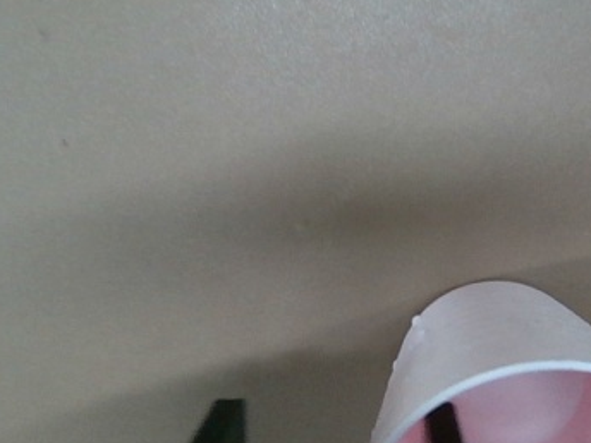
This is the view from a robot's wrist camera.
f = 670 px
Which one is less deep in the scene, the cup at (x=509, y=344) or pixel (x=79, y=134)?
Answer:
cup at (x=509, y=344)
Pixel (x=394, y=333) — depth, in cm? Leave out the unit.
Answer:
20
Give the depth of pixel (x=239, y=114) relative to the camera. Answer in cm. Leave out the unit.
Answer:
19
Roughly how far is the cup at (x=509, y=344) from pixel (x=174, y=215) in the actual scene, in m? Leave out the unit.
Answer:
0.10
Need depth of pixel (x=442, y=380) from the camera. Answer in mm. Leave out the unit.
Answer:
127
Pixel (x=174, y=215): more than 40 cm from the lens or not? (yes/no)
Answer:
No.
